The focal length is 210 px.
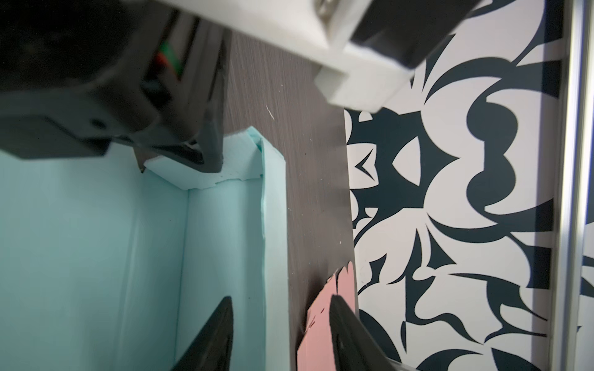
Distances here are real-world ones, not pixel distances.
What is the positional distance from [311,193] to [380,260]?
386mm

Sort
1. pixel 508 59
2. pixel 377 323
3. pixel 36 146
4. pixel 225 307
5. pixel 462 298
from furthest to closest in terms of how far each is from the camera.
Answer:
pixel 377 323 > pixel 462 298 > pixel 508 59 > pixel 225 307 > pixel 36 146

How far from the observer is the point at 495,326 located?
1.664 ft

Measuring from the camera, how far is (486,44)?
0.43 m

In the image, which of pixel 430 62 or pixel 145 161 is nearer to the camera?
pixel 145 161

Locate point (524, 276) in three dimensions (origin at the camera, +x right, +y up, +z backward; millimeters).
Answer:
(539, -186, -464)

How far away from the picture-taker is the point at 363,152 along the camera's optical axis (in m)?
0.59

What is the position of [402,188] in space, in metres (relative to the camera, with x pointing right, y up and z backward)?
(0.321, -0.002, -0.560)

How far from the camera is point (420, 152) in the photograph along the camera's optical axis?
1.718ft

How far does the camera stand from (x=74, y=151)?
0.197 feet

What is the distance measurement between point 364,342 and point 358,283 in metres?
0.69

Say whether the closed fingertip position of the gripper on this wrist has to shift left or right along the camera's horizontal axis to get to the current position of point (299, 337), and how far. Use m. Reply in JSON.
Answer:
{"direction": "right", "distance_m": 0.027}

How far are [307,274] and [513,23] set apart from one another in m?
0.60

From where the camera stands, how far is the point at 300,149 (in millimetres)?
362

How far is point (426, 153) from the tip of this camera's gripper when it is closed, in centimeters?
57.0

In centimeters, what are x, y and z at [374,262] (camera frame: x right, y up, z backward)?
(27.9, -21.6, -63.5)

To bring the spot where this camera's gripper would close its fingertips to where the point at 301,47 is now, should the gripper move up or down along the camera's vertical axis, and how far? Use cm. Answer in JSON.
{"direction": "up", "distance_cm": 8.6}

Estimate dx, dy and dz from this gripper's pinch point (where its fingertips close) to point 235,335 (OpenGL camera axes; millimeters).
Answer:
(-32, -47, -52)

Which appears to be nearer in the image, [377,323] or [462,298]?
[462,298]

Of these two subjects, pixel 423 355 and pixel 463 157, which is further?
pixel 423 355

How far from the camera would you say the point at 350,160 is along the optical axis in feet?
2.02

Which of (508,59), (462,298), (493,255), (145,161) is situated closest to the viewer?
(145,161)

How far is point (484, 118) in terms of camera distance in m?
0.45

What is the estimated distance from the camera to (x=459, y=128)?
475 millimetres

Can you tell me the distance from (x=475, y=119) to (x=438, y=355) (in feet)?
1.97

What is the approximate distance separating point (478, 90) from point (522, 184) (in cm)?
20.9

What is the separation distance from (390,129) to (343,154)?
0.454 feet
